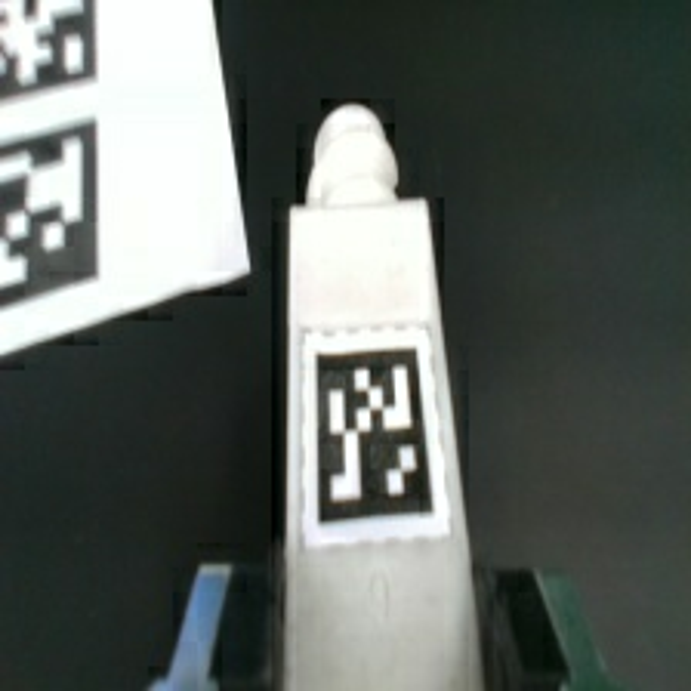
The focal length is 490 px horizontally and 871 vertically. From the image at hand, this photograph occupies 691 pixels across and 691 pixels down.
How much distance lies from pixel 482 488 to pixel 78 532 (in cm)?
12.1

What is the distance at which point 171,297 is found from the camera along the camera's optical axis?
6.71 inches

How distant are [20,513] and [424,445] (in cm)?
12.4

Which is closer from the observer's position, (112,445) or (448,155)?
(112,445)

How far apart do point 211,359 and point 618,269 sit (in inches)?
5.99

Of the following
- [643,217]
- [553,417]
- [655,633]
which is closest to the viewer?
[655,633]

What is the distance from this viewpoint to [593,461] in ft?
0.524

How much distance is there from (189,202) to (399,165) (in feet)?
0.273

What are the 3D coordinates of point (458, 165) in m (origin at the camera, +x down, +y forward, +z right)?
(-0.041, 0.201, 0.044)

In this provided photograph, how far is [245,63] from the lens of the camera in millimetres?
215

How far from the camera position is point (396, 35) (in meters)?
0.228

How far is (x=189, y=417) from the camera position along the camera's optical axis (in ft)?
0.510

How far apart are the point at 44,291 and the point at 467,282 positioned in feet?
0.488

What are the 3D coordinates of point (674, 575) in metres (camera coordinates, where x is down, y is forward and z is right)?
(0.040, 0.149, 0.099)

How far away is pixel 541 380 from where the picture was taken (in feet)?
0.553

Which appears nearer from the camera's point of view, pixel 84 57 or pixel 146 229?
pixel 146 229

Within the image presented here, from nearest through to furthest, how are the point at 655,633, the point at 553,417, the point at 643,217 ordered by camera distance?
the point at 655,633
the point at 553,417
the point at 643,217

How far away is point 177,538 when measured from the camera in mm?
143

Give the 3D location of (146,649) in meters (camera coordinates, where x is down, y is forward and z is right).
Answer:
(0.047, 0.132, -0.055)

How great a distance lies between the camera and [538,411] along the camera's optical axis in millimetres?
164

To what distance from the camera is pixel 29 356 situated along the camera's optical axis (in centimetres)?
15.9

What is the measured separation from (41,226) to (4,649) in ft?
0.283

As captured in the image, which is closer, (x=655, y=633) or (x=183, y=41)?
(x=655, y=633)
